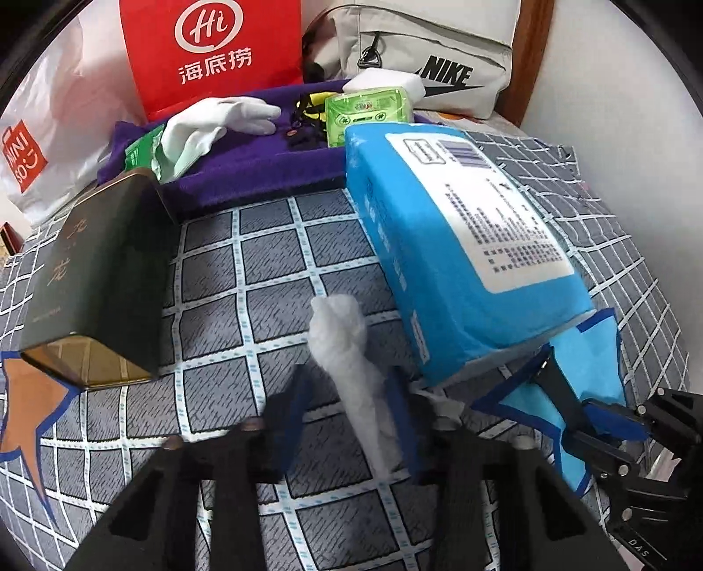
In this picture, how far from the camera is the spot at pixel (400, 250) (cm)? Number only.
11.4
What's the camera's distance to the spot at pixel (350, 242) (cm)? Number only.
16.5
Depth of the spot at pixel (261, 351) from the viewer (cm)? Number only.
12.8
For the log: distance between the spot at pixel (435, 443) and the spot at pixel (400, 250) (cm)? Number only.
7.9
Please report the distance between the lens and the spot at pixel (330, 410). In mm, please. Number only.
115
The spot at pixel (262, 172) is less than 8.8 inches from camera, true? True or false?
True
